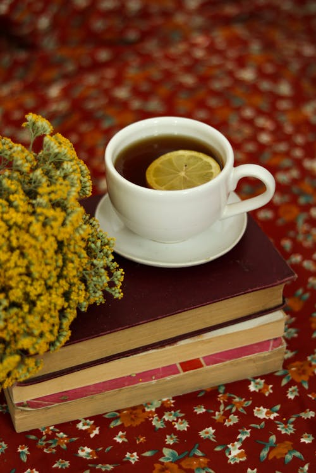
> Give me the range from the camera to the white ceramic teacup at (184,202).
The camera is 0.572 meters from the white ceramic teacup at (184,202).
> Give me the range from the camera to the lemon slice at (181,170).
The camera is 0.606 meters from the lemon slice at (181,170).
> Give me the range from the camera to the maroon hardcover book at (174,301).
The camera is 0.587 meters from the maroon hardcover book at (174,301).
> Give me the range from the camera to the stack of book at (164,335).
The camera is 0.598 meters from the stack of book at (164,335).
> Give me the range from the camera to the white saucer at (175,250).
The camera is 0.610 meters from the white saucer at (175,250).
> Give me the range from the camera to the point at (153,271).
The camera is 0.609 meters from the point at (153,271).
